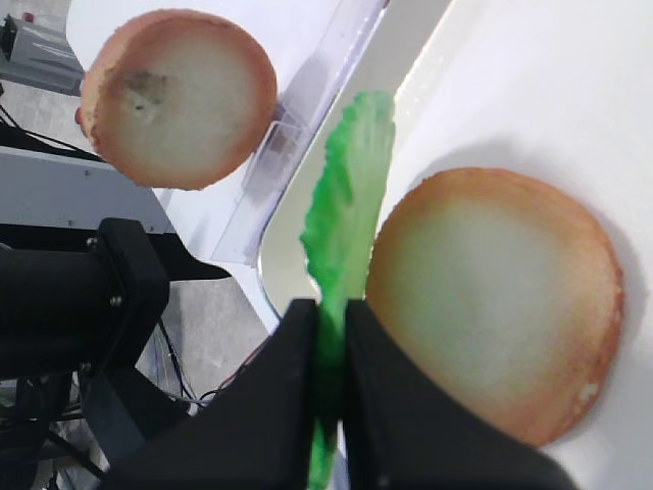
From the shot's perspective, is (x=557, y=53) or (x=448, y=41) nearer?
(x=557, y=53)

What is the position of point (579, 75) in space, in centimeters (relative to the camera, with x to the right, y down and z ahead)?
(8.6, -5.3, 17.4)

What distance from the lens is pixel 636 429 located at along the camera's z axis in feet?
0.501

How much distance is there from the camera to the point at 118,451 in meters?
0.390

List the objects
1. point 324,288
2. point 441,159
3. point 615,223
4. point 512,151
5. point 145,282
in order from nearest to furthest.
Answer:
point 324,288 < point 615,223 < point 512,151 < point 441,159 < point 145,282

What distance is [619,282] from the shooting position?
0.151m

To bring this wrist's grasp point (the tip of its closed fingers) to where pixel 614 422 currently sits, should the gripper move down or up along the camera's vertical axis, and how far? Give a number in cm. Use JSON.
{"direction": "down", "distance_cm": 3.5}

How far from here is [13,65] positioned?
3.454 ft

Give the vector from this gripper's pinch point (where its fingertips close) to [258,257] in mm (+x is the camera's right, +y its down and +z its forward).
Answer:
(-36, -11, 131)

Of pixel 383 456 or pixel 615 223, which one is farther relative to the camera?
pixel 615 223

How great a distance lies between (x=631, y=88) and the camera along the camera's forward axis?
162 millimetres

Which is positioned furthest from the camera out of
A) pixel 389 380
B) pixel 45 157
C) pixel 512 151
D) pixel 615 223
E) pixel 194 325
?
pixel 194 325

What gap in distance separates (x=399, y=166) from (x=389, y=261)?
0.049 meters

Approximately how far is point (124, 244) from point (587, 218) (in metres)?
0.350

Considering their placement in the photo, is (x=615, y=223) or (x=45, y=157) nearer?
(x=615, y=223)

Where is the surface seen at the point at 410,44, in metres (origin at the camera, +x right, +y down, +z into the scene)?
(0.036, -0.082, 0.221)

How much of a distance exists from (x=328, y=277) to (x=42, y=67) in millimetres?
1212

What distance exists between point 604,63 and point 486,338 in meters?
0.101

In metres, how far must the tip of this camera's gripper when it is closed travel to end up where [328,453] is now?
0.027

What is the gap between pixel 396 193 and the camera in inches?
8.95

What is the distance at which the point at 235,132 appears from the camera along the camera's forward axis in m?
0.270

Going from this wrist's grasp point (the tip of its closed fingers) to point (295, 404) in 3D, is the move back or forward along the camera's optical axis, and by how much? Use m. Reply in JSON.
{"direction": "back", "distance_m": 0.049}

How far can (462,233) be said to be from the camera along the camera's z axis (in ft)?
0.596

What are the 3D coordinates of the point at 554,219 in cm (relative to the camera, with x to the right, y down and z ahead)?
(7.2, -0.3, 16.0)

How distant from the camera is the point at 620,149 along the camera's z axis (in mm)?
163

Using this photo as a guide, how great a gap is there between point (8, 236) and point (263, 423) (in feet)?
3.103

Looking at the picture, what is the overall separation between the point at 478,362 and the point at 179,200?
26.1 centimetres
